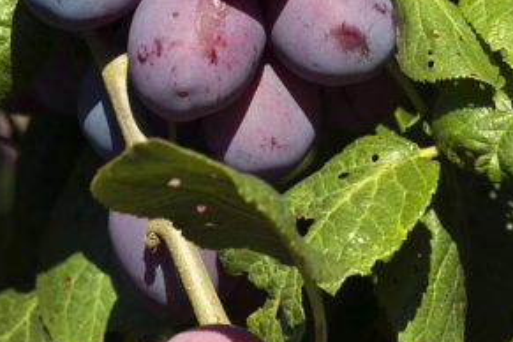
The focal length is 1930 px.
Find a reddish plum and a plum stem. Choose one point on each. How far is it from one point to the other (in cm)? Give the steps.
Reddish plum: pixel (194, 44), depth ≈ 46.0 cm
Plum stem: pixel (159, 228), depth ≈ 47.5 cm
Difference across the image ≈ 4.6 cm
Depth difference = 47.5 - 46.0 = 1.5 cm
Distance = √(difference across the image² + depth difference²) = √(4.6² + 1.5²) = 4.8 cm
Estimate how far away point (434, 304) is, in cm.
49.3
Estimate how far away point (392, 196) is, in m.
0.485
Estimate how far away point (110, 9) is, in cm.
47.4
